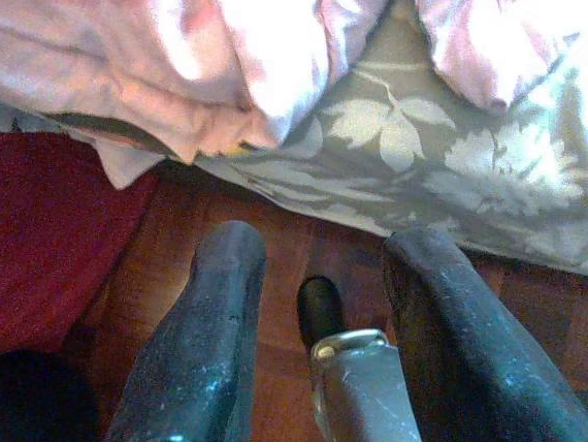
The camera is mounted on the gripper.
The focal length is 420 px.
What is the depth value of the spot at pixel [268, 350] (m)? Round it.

0.64

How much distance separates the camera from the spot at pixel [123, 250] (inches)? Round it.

24

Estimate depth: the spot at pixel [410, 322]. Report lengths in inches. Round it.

3

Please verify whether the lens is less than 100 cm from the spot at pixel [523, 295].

yes

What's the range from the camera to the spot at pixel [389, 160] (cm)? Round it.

24

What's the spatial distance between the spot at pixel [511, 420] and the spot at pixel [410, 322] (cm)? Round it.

3

